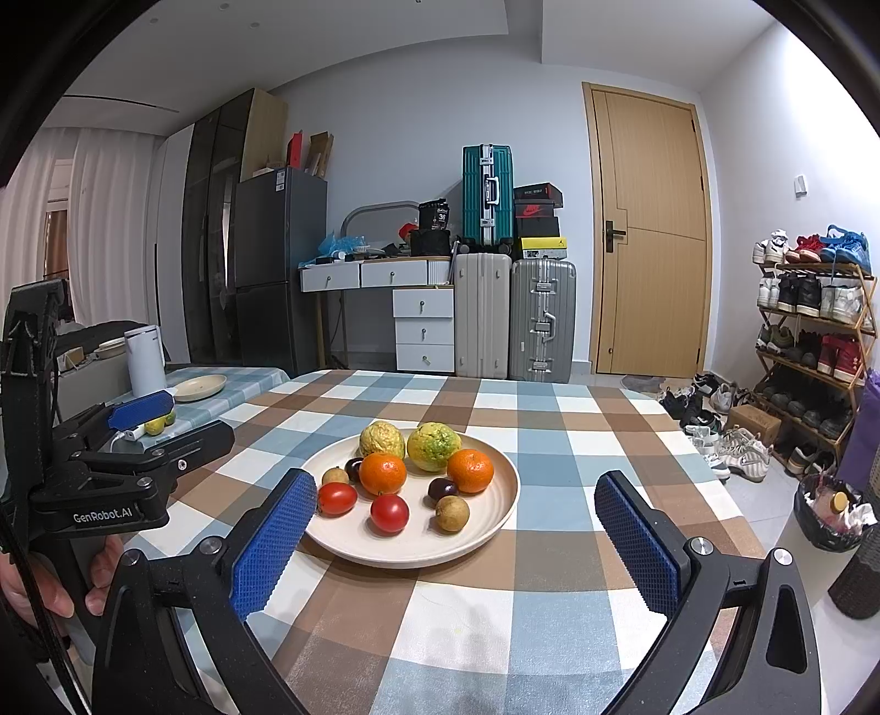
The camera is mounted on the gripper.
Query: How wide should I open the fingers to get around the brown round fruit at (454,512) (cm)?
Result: 2.5 cm
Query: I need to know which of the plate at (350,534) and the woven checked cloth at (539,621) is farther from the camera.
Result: The plate
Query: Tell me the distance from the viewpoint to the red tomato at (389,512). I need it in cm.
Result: 23.3 cm
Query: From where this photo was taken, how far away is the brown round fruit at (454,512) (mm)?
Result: 239 mm
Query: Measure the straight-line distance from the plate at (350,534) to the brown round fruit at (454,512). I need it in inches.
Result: 3.4 in
